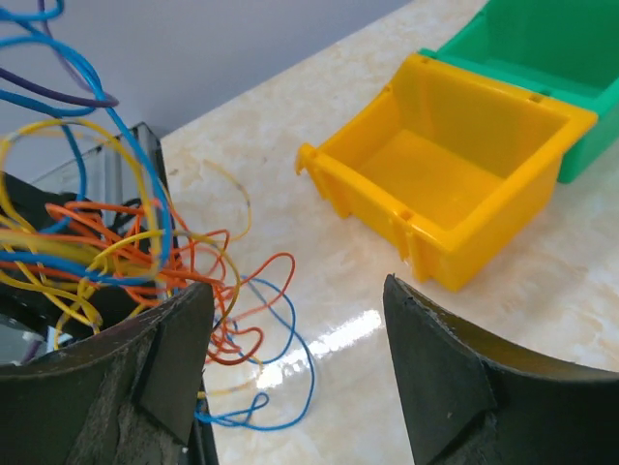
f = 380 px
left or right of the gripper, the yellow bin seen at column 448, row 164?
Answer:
right
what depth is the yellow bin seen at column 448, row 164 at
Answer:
about 32.1 centimetres
